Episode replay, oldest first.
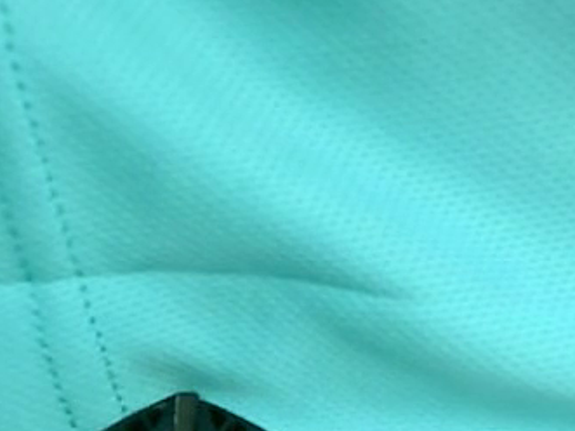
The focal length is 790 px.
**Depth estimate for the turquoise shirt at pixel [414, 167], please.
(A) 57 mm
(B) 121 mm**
(B) 121 mm

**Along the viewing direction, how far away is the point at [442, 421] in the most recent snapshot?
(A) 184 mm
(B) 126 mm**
(B) 126 mm

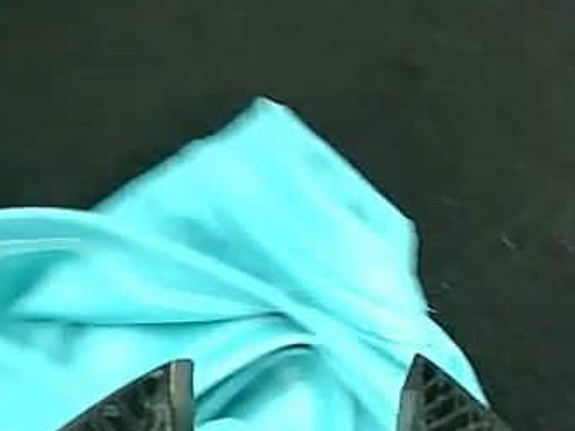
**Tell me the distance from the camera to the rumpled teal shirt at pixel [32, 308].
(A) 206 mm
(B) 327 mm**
(A) 206 mm

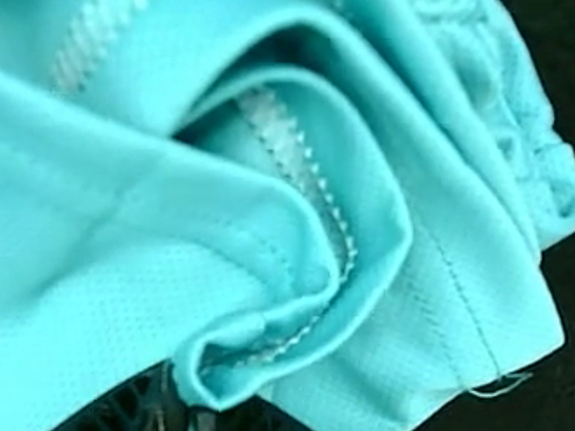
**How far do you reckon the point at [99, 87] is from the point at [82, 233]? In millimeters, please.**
25 mm

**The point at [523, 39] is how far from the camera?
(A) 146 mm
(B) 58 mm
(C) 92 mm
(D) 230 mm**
(A) 146 mm

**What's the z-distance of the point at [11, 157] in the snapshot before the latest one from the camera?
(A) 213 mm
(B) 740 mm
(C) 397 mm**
(A) 213 mm

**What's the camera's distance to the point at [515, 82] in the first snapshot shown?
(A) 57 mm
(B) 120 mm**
(B) 120 mm

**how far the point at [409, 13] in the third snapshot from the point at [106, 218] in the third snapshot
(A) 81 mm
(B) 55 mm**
(B) 55 mm

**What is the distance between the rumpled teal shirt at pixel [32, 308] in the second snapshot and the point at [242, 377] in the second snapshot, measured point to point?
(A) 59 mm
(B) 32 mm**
(A) 59 mm

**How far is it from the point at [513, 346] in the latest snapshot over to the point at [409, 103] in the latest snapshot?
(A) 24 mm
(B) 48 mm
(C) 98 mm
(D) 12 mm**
(B) 48 mm

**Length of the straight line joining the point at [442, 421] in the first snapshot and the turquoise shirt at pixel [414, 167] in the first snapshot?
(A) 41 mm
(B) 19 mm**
(A) 41 mm

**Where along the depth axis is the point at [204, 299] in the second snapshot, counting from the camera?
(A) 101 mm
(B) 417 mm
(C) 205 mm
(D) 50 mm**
(C) 205 mm

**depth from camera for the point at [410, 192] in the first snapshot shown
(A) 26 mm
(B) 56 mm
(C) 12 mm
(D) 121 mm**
(D) 121 mm

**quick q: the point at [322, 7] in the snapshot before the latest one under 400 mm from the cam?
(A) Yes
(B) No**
(A) Yes

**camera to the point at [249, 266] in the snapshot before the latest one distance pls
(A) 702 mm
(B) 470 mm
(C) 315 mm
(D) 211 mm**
(D) 211 mm

